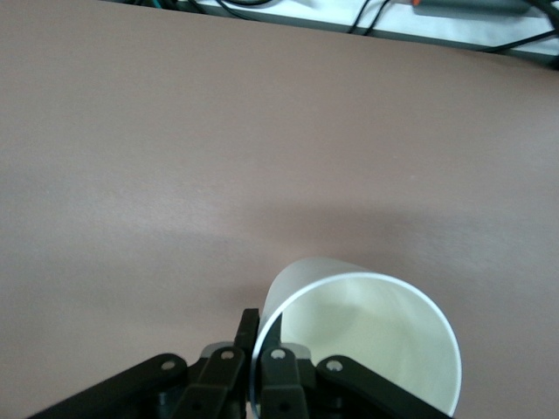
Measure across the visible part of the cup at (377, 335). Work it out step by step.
Actual size ≈ 7.6 cm
Edges: (258, 337), (454, 335)
Size in pixels = √((454 − 258)² + (337 − 335)²) = 196 px
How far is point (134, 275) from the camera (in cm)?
27.5
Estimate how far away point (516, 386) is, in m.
0.28
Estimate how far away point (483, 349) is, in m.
0.28
